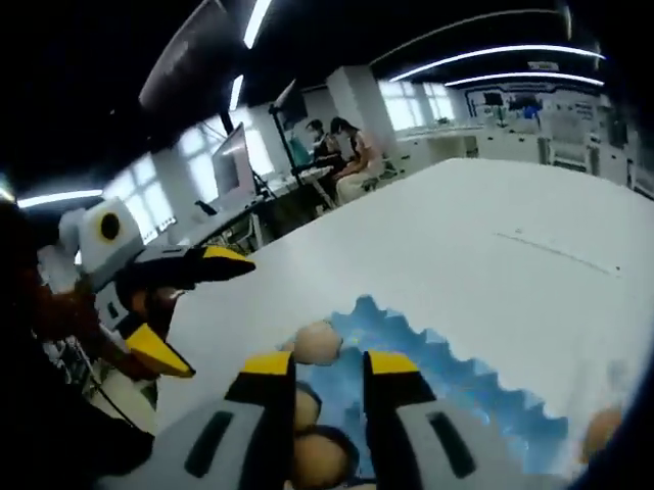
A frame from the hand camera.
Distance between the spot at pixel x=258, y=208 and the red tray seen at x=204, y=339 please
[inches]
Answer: I can't answer that: there isn't a red tray in the photo.
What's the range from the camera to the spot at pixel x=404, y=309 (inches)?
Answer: 8.5 inches
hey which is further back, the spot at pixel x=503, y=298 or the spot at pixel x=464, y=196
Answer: the spot at pixel x=464, y=196
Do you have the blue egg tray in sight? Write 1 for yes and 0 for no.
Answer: 1
